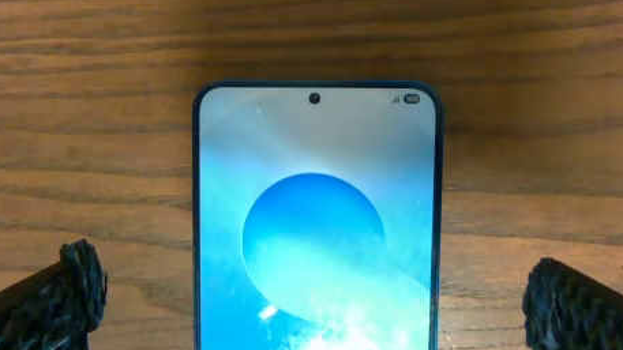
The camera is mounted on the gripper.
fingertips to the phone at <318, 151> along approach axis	4cm
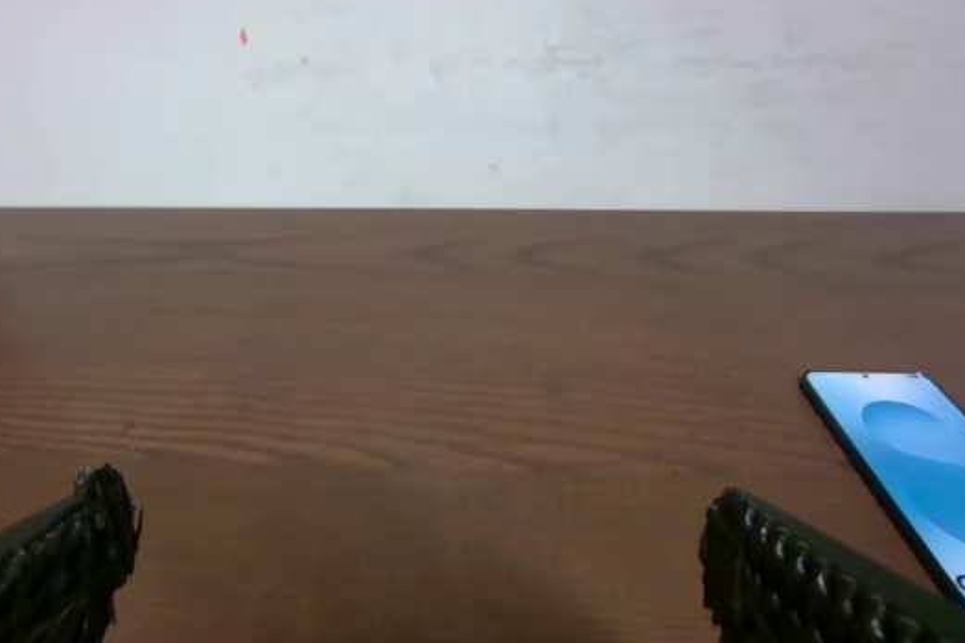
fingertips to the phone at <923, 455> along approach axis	18cm
